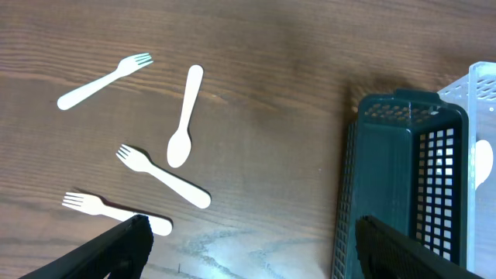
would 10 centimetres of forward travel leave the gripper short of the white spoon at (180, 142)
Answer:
Yes
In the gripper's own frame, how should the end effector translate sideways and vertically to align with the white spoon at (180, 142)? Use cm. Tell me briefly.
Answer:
You'd move 10.4 centimetres to the left and 9.9 centimetres down.
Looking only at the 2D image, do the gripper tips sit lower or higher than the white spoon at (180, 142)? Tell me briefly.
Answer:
In the 2D image, the gripper tips appear lower than the white spoon at (180, 142).
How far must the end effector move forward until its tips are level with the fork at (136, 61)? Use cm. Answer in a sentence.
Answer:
Measured along the approach axis, the fingertips are short of the fork at (136, 61) by 34.1 centimetres.
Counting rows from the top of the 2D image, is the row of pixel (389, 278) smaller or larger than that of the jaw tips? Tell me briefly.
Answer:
The row number is larger for pixel (389, 278).
